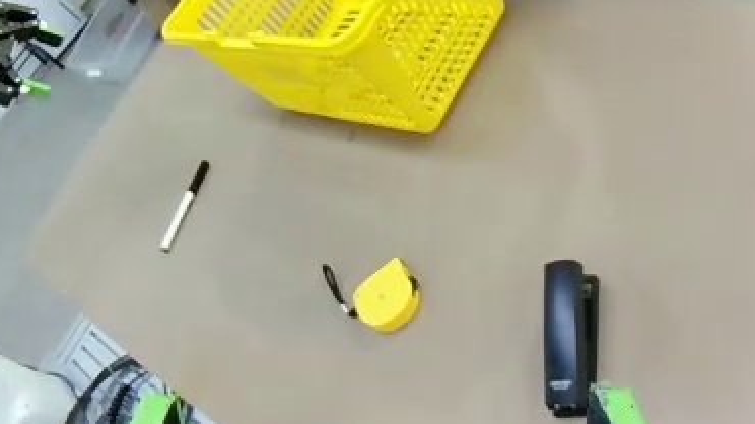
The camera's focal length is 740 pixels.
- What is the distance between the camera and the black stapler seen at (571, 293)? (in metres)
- 0.537 m
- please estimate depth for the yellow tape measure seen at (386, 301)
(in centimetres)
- 66.6 cm
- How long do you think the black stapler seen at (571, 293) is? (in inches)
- 4.6 in
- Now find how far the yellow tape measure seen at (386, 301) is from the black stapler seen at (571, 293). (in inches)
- 7.5 in
